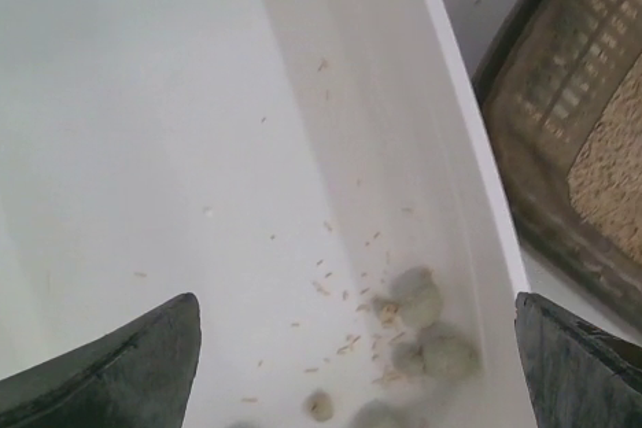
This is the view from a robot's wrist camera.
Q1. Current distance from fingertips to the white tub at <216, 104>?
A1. 10.0 inches

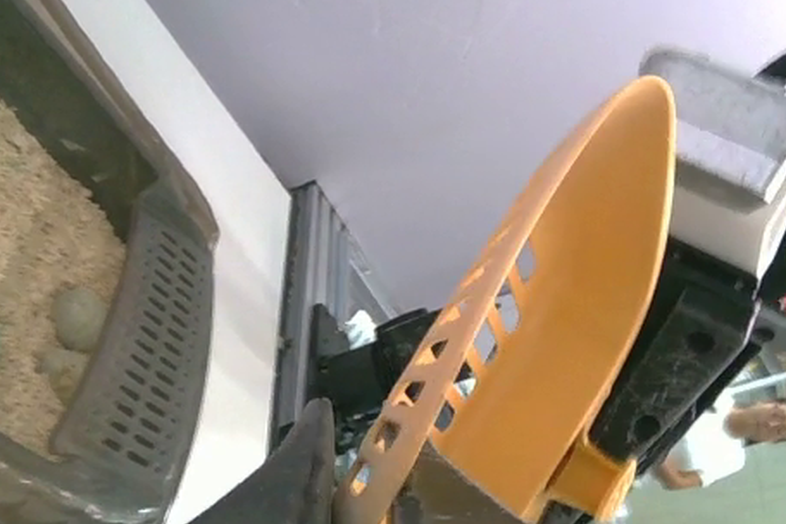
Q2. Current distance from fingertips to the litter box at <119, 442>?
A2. 7.1 inches

